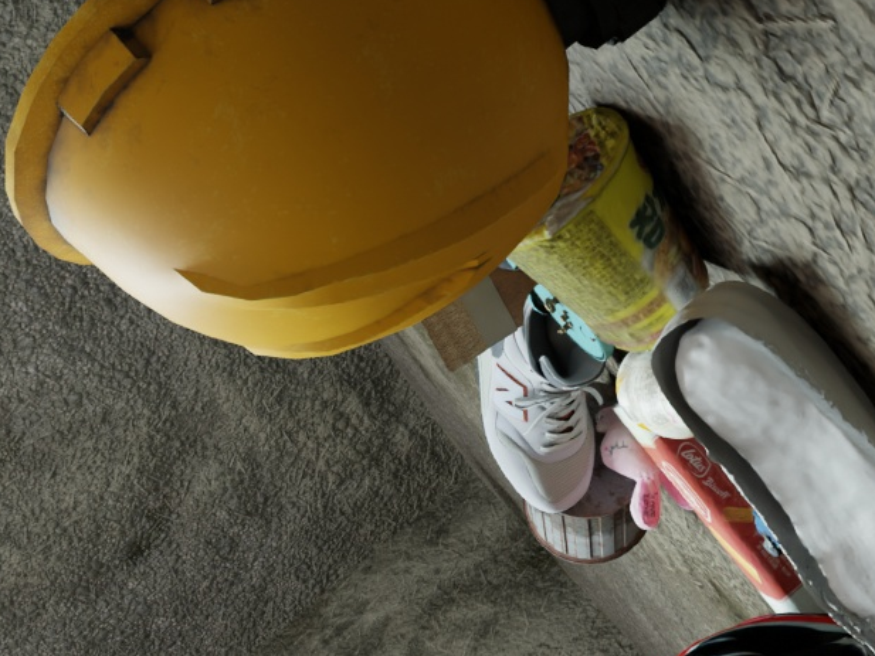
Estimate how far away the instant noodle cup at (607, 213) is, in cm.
69.1
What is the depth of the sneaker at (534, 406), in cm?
102.4
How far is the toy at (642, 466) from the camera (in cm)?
107.6
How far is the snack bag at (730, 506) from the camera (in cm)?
102.0
